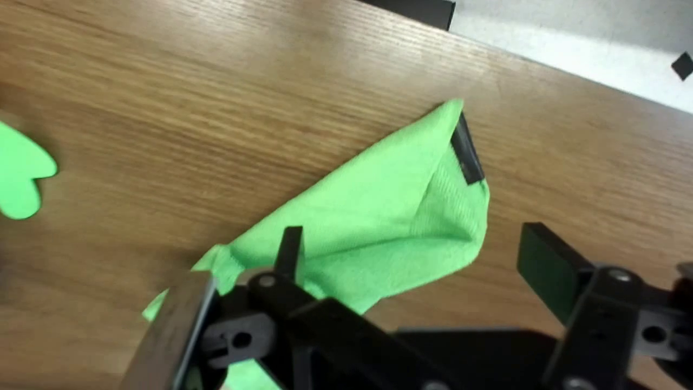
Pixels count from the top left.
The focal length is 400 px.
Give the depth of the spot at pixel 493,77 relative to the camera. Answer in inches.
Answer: 10.4 inches
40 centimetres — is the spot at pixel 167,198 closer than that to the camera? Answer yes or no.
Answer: yes
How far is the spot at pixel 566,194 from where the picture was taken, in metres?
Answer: 0.286 metres
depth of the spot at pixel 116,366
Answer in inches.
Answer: 10.9 inches
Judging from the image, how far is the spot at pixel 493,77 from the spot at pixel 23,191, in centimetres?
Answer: 30.6 centimetres
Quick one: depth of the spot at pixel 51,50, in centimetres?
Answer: 23.3 centimetres
